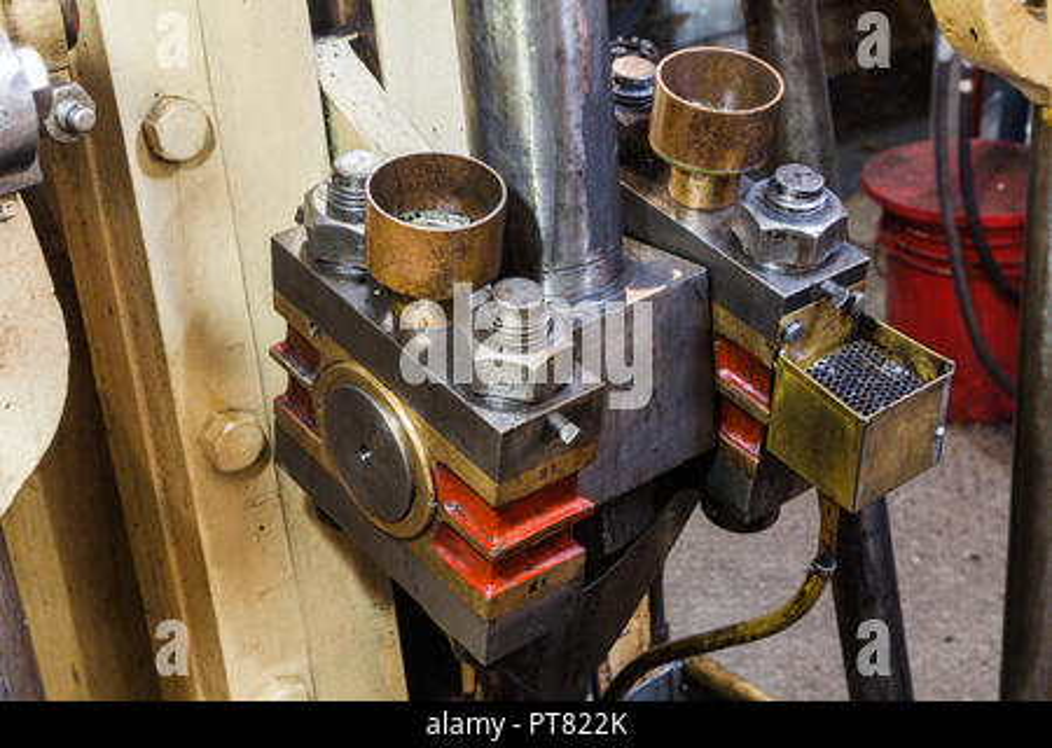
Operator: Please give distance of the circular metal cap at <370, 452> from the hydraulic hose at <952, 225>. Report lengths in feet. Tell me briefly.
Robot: Roughly 6.0 feet in a straight line.
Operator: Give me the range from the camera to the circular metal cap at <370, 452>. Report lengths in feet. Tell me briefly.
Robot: Roughly 4.9 feet.
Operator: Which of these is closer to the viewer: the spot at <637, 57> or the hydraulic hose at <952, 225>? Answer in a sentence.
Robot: The spot at <637, 57> is closer.
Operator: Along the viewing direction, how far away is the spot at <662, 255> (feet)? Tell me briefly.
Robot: 5.0 feet or so.
